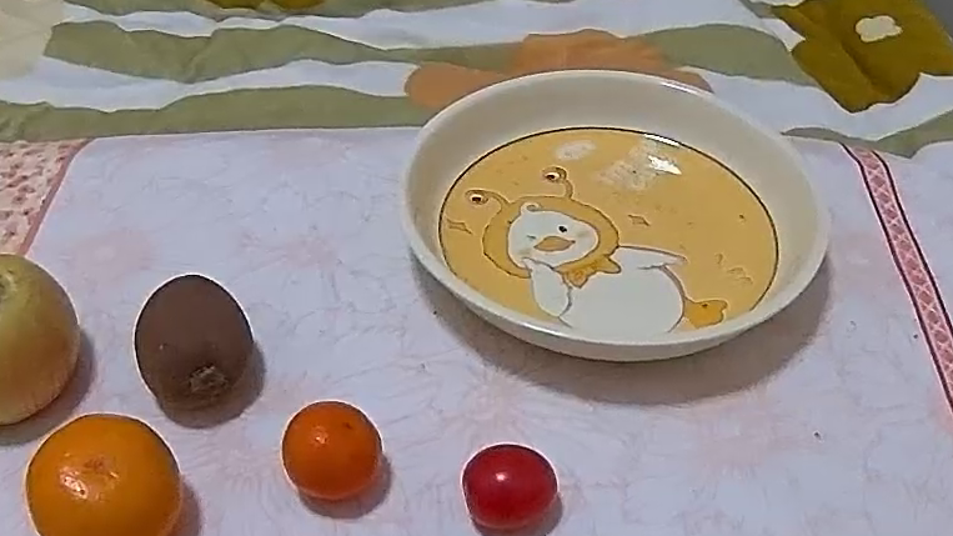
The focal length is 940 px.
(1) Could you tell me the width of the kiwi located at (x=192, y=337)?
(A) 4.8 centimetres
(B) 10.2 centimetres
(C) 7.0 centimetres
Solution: (A) 4.8 centimetres
